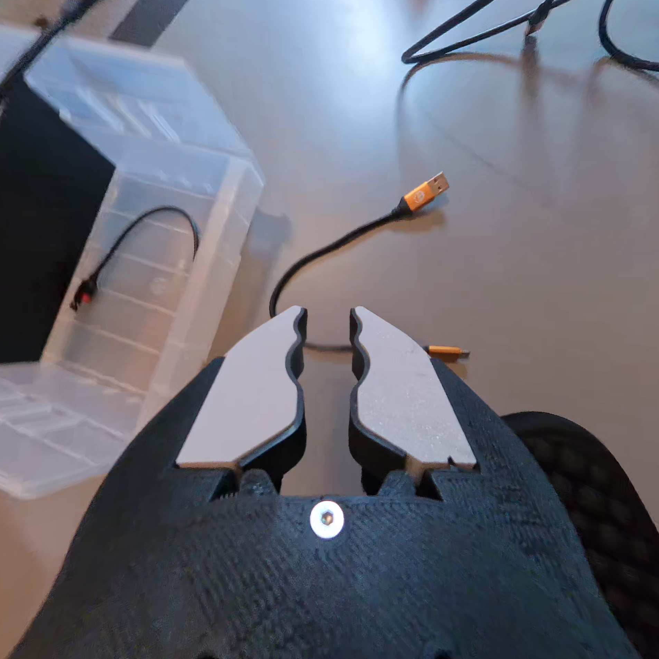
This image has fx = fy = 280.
In this picture, how far from the camera is the point at (x=508, y=472)?

Approximately 0.06 m.

What depth does the camera see the point at (x=362, y=318) at?

Approximately 0.12 m.

Tell me how far into the scene the point at (x=221, y=402) sits, measured from the camera.

Approximately 0.08 m.

Depth order question: does the point at (x=354, y=395) come after the point at (x=277, y=11) going away from the camera?

No.

Report the depth value at the point at (x=192, y=296).

Approximately 0.18 m.

